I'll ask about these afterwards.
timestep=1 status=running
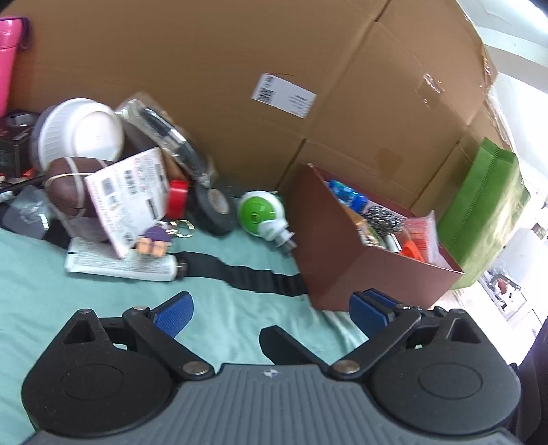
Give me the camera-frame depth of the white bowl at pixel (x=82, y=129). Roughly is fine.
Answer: 19 cm
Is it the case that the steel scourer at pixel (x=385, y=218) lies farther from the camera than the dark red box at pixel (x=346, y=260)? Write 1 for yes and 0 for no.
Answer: 1
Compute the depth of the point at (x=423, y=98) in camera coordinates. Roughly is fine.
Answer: 34 cm
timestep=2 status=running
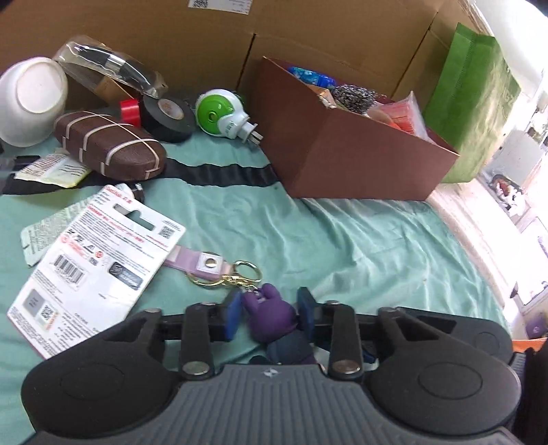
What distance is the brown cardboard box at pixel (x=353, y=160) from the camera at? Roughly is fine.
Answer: 24 cm
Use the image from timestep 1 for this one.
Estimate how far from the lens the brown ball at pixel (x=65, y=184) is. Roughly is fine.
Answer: 16 cm
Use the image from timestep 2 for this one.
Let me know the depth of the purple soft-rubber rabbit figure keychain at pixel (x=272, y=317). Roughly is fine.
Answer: 14 cm
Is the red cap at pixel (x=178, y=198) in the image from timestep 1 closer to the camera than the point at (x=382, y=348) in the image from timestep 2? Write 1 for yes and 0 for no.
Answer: 0
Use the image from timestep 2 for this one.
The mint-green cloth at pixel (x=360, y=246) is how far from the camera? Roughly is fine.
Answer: 24 cm
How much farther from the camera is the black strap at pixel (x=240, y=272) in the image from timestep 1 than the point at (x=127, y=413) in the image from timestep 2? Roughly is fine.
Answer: 23 cm
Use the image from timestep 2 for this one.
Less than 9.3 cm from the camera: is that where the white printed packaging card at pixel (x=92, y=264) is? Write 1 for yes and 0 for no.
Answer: 0
